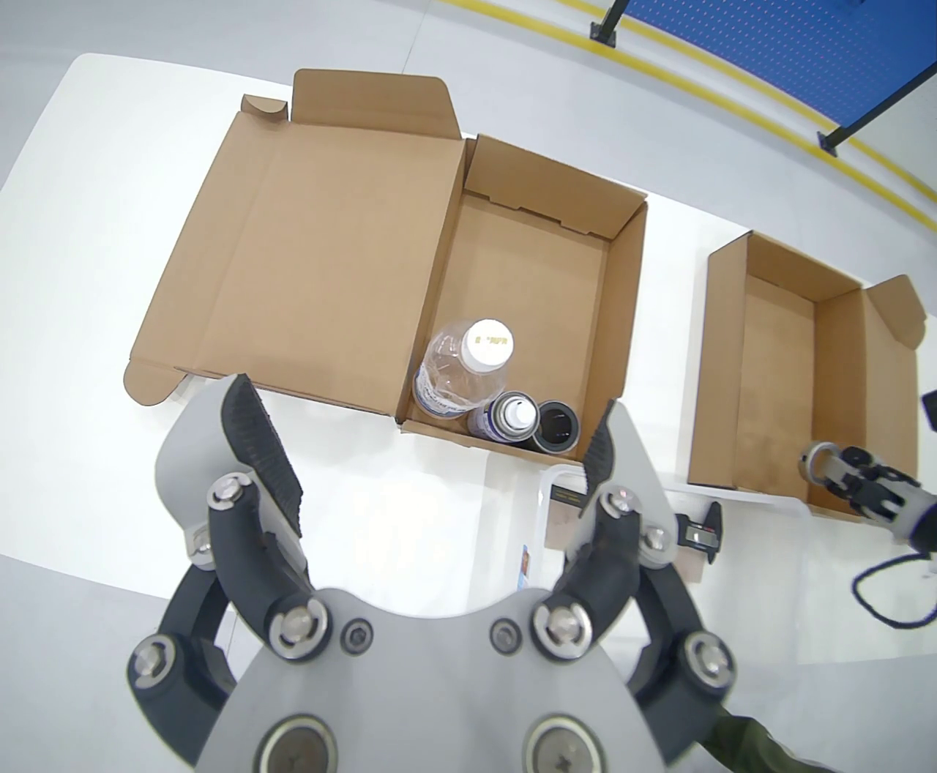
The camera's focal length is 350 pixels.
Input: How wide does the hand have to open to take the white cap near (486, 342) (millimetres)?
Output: Measured across, the white cap near (486, 342) comes to 31 millimetres.
